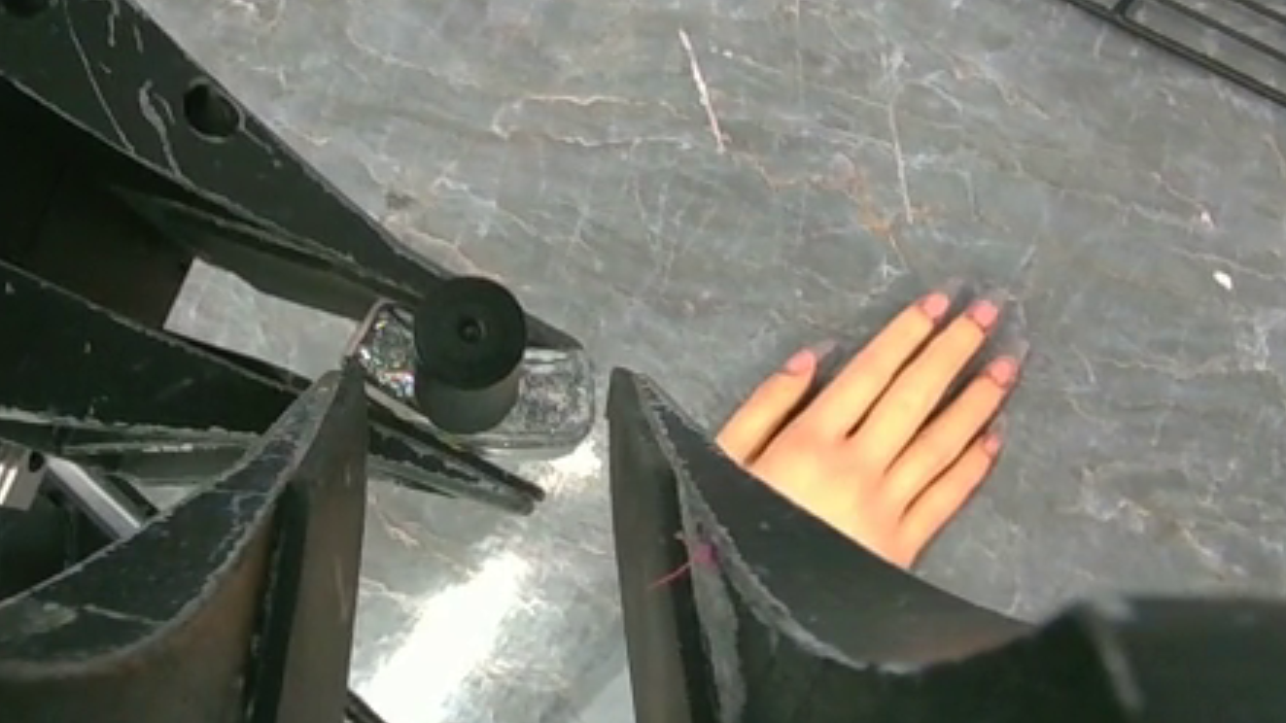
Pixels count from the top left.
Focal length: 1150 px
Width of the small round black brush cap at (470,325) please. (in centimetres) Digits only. 1.4
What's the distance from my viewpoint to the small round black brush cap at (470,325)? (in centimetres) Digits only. 14.8
